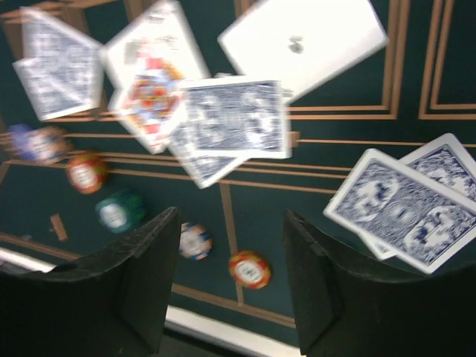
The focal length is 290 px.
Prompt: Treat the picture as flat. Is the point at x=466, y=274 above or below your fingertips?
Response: Below

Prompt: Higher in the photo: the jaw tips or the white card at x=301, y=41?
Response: The white card at x=301, y=41

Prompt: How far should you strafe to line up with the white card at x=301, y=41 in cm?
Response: Right: 4.5 cm

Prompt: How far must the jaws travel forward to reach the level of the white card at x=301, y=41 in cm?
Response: 10.6 cm

